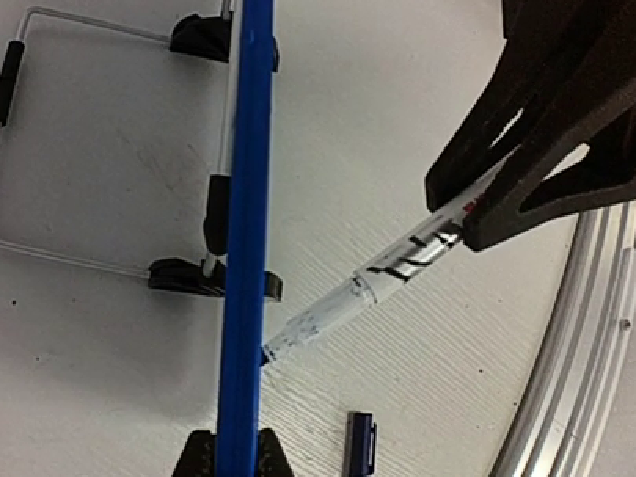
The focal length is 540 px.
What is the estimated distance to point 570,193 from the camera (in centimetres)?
14.6

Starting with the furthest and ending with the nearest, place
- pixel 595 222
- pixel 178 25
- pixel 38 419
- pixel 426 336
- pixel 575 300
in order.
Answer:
pixel 595 222 → pixel 575 300 → pixel 426 336 → pixel 178 25 → pixel 38 419

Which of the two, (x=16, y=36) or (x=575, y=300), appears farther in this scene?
(x=575, y=300)

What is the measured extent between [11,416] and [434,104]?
1.213ft

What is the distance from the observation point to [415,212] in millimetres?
379

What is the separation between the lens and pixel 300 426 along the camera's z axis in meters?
0.302

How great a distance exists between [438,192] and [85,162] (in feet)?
0.721

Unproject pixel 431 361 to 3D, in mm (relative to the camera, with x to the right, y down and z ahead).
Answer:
(78, 84, 354)

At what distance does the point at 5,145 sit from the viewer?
26.3 centimetres

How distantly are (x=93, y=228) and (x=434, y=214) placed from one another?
20.6cm

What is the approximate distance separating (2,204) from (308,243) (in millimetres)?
184

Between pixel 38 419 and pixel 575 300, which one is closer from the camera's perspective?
pixel 38 419

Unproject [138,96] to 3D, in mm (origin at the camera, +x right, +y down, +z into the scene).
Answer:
(-109, -87, 307)

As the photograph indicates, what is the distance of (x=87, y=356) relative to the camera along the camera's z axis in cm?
25.8

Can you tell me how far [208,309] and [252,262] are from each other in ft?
0.737

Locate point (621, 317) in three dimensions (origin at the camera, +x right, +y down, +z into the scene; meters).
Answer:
(0.284, 0.080, 0.447)

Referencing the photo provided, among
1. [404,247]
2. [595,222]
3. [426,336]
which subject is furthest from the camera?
[595,222]

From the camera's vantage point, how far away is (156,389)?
271mm

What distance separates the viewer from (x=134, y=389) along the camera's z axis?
26.6 cm

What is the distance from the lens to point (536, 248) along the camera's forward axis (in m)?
0.431

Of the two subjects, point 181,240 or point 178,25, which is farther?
point 178,25

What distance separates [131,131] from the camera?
0.299m

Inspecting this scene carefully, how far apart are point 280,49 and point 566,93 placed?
0.906 ft
